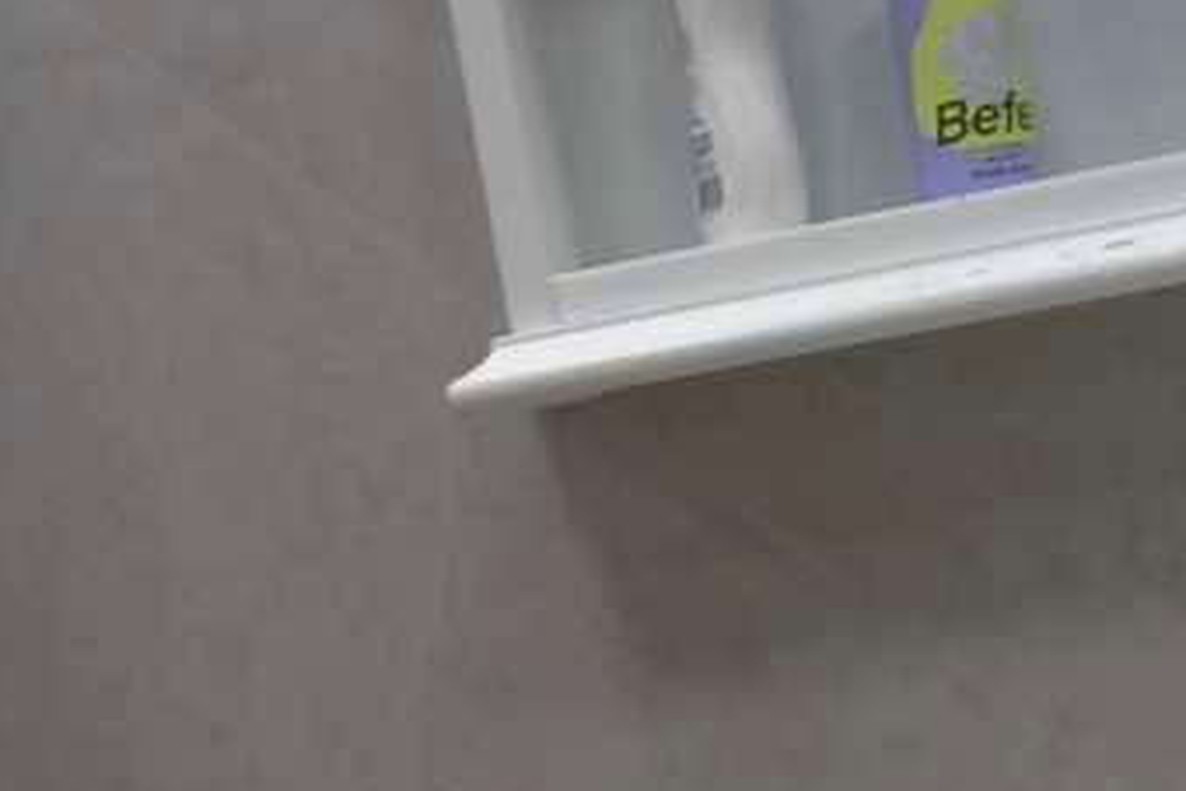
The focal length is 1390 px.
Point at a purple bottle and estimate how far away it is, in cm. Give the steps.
Pixel: (956, 26)
Opposite edges: (895, 34), (1015, 13)
Apparent span = √((1015 − 895)² + (34 − 13)²) = 122 px
Physical span ≈ 4.3 cm
Distance from the camera = focal length × physical span / apparent span = 1390 × 4.3 / 122 = 49.0 cm
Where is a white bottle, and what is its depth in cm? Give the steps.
Pixel: (746, 169)
Opposite edges: (686, 42), (772, 30)
Apparent span = √((772 − 686)² + (42 − 30)²) = 87 px
Physical span ≈ 3.2 cm
Distance from the camera = focal length × physical span / apparent span = 1390 × 3.2 / 87 = 51.1 cm
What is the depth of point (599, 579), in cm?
60.7
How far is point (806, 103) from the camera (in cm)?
56.7
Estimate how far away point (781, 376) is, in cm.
58.6
